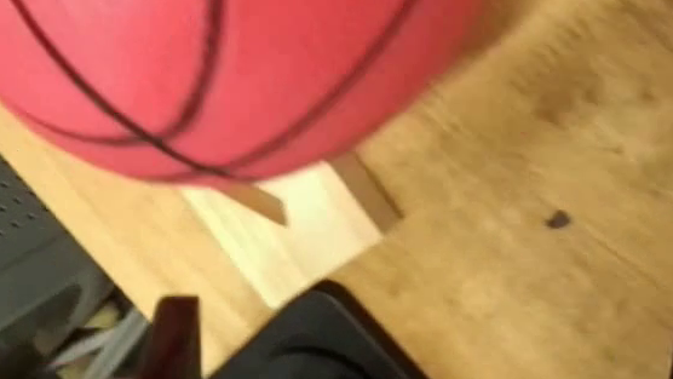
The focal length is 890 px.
Which is closest to the camera between the surface at x=401, y=200 and the surface at x=41, y=305? -> Of the surface at x=41, y=305 and the surface at x=401, y=200, the one nearer the lens is the surface at x=401, y=200.
Say the depth of the surface at x=18, y=357. (in cm) Round it. -> The camera sees the surface at x=18, y=357 at a depth of 165 centimetres.
Work out how much farther the surface at x=288, y=332 lies from the camera than the surface at x=515, y=187 does. (in cm) Round it. -> The surface at x=288, y=332 is farther from the camera than the surface at x=515, y=187 by 4 centimetres.
the depth at the surface at x=64, y=340? (in cm) Round it. -> The depth of the surface at x=64, y=340 is 171 centimetres.
How far into the scene is the surface at x=351, y=184, counting from the camera? (in cm) Round it. -> By my estimate, the surface at x=351, y=184 is 25 centimetres from the camera.
What is the Euclidean distance between the surface at x=18, y=357 and the surface at x=401, y=200? (in cm) Round it. -> The 3D distance between the surface at x=18, y=357 and the surface at x=401, y=200 comes to 155 centimetres.
